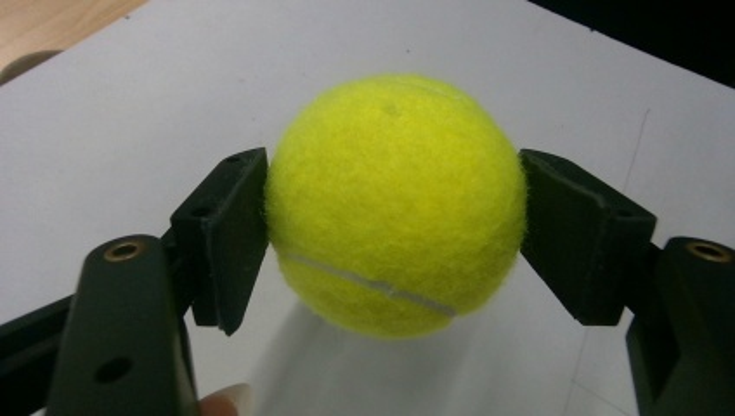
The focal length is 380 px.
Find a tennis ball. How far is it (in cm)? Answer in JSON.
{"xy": [394, 203], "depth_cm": 8.4}
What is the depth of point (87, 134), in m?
0.180
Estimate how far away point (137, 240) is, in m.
0.076
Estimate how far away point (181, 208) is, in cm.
7.8
